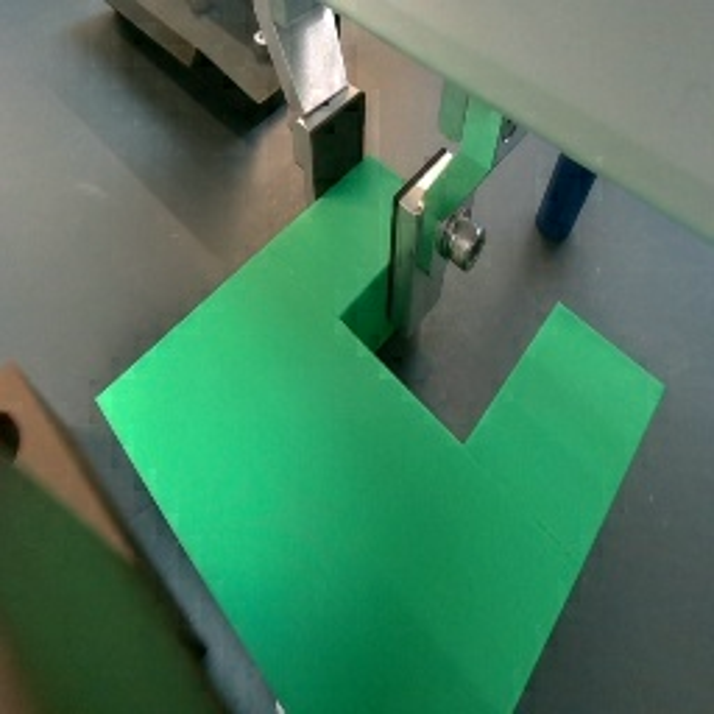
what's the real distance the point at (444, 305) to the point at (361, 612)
approx 10.0cm
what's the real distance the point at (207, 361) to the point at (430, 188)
approx 6.5cm
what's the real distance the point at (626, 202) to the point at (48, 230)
approx 24.5cm
